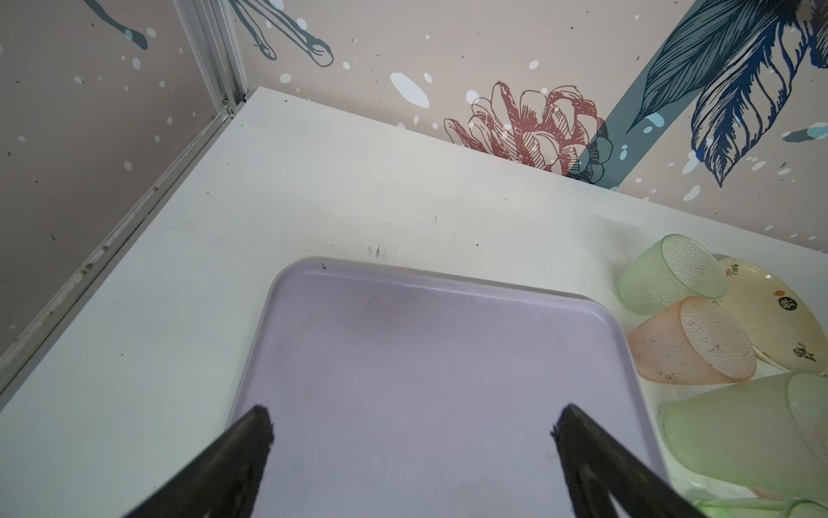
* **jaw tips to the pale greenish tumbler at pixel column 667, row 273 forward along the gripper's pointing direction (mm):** 192
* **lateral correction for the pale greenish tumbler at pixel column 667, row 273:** right
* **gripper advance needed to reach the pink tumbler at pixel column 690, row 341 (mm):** 132
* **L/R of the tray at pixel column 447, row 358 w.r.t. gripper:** right
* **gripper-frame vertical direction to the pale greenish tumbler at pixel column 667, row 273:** down
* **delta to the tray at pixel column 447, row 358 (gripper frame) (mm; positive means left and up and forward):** [-37, -129, 151]
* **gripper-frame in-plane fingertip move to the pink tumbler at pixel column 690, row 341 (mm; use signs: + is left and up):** [-248, -94]
